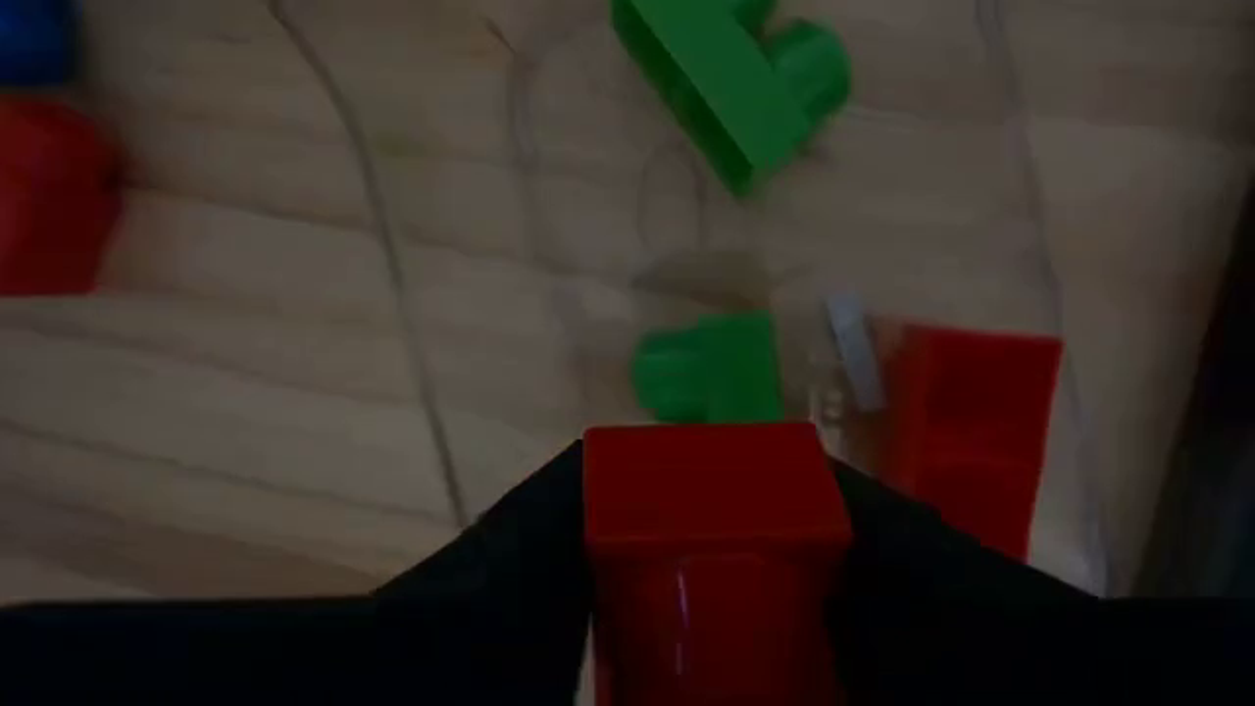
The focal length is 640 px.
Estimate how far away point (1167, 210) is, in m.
0.184
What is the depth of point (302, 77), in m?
0.212
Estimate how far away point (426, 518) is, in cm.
22.1
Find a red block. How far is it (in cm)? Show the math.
Location: (701, 514)
Opposite edges: (591, 564), (838, 564)
Size in the image = 838 − 591 = 247 px
Real size ≈ 3.0 cm
Depth = focal length × real size ÷ size in the image = 640 × 3.0 ÷ 247 = 7.8 cm
